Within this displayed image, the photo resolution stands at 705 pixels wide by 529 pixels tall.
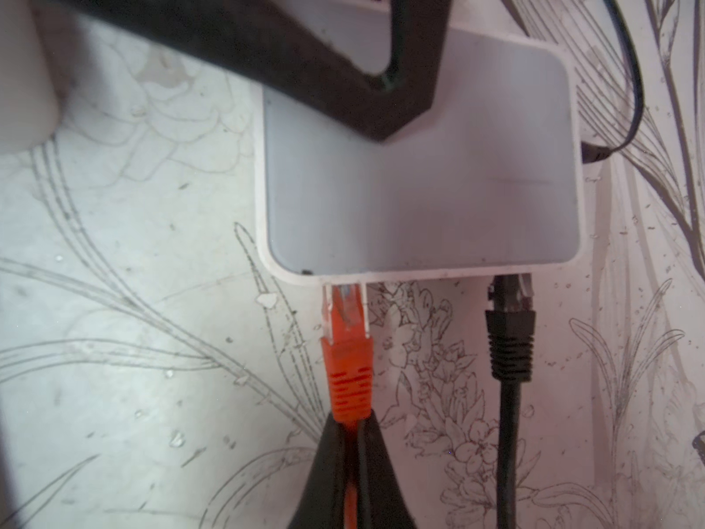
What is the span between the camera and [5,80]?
2.37 inches

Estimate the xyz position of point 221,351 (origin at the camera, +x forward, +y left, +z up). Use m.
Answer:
(0.092, 0.041, -0.025)

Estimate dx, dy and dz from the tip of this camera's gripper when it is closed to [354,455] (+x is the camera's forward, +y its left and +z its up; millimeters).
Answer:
(-13, -3, 0)

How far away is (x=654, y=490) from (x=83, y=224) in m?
0.277

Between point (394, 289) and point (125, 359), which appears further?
point (394, 289)

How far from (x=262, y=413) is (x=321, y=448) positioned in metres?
0.029

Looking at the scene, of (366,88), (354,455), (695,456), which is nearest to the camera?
(366,88)

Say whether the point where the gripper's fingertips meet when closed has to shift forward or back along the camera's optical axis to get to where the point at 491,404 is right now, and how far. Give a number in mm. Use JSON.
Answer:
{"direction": "forward", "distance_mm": 31}

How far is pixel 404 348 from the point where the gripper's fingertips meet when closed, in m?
0.033

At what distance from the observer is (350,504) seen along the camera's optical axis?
0.079 m

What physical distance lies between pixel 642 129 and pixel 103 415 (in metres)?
0.240

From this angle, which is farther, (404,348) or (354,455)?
(404,348)

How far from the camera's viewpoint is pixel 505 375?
0.099 meters

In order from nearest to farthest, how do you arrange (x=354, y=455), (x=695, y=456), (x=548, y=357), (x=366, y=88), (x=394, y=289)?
1. (x=366, y=88)
2. (x=354, y=455)
3. (x=394, y=289)
4. (x=548, y=357)
5. (x=695, y=456)

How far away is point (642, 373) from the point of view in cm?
15.5

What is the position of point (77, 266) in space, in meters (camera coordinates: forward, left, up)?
(0.080, 0.074, 0.000)

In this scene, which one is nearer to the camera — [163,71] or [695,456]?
[163,71]

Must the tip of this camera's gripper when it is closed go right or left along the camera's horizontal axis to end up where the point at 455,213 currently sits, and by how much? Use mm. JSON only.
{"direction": "right", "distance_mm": 32}

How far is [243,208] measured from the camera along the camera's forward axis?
91 mm

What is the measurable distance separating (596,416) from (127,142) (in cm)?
21.6

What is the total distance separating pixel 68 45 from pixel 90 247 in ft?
0.162

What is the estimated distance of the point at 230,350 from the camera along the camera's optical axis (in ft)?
0.305

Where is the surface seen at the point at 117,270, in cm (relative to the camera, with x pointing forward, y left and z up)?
(8.2, 6.6, -0.2)

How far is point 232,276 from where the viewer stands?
0.092m

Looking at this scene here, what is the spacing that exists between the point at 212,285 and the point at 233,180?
1.20 inches

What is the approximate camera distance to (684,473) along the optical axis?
0.172 meters

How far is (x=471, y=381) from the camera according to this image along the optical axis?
12.2 cm
